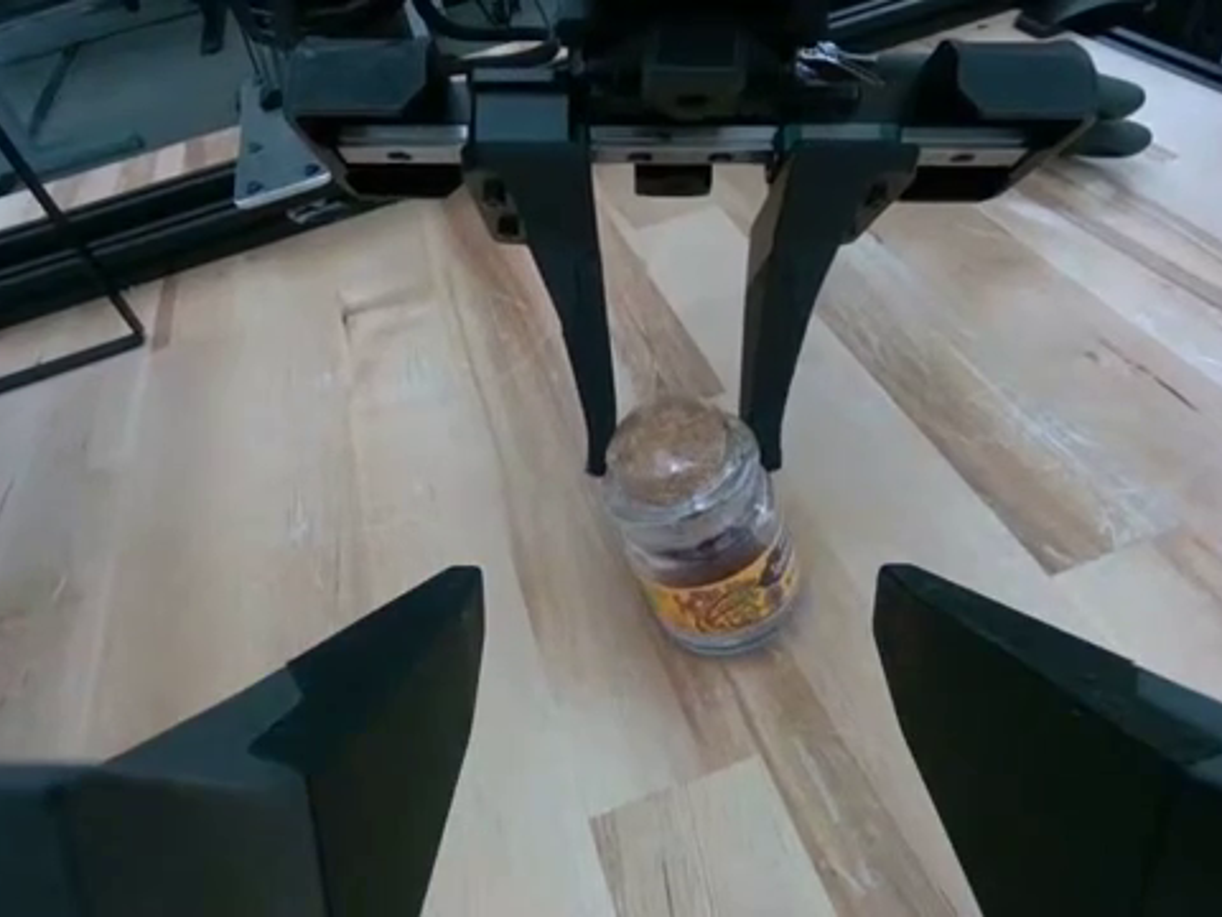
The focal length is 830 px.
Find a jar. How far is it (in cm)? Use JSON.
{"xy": [688, 495], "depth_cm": 19.0}
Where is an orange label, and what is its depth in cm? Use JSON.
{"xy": [721, 607], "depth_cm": 20.4}
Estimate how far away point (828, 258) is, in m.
0.19
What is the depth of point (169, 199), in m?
0.45
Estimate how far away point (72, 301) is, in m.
0.42
